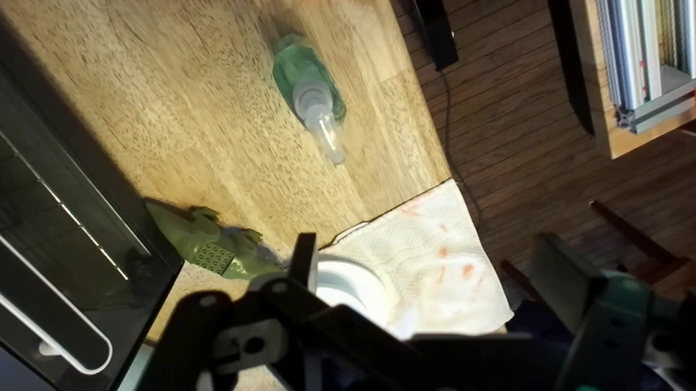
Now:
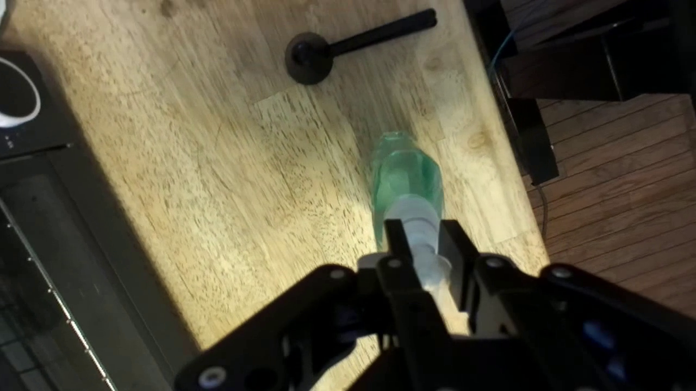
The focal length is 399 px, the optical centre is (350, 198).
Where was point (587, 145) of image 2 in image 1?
[484, 31]
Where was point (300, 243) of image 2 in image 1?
[218, 91]
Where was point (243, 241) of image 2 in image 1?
[165, 93]
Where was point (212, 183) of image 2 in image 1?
[126, 37]
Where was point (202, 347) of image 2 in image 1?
[142, 194]
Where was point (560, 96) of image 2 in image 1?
out of view
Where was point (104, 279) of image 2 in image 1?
[39, 125]
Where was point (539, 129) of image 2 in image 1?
[442, 16]
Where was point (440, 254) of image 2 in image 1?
moved
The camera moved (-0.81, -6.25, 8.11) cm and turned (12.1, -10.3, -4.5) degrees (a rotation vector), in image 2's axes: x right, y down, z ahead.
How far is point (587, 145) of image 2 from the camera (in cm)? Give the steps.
Match in image 1: (484, 31)
Lens distortion: small
With the camera's turn undone = (484, 31) rotated by (-12.1, 10.3, 4.5) degrees = (569, 128)
Parallax in x = 569 - 587 = -18 px
Pixels from centre = 569 - 350 = 219 px
Depth = (focal length · move right - pixels from centre · move ahead) / parallax = (399 · (-0.81) - 219 · 8.11) / (-18) = (-323.19 - 1776.09) / (-18) = -2099.28 / (-18) = 116.6 cm
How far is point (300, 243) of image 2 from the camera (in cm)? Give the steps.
Match in image 1: (218, 91)
Lens distortion: small
With the camera's turn undone = (218, 91) rotated by (-12.1, 10.3, 4.5) degrees = (302, 174)
Parallax in y = 174 - 243 = -69 px
Pixels from centre = 174 - 198 = -24 px
Depth = (focal length · move down - pixels from centre · move ahead) / parallax = (399 · (-6.25) - (-24) · 8.11) / (-69) = (-2493.75 - (-194.64)) / (-69) = -2299.11 / (-69) = 33.3 cm
